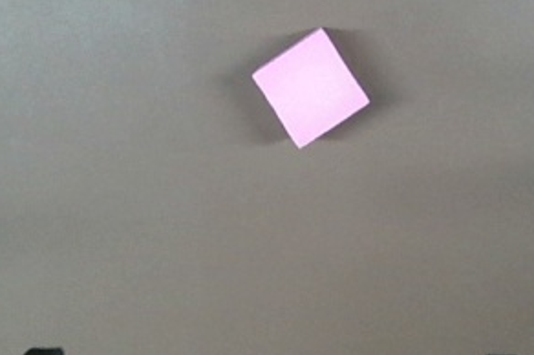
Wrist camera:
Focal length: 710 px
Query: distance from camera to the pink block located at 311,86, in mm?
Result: About 494 mm.
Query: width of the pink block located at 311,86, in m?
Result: About 0.06 m.
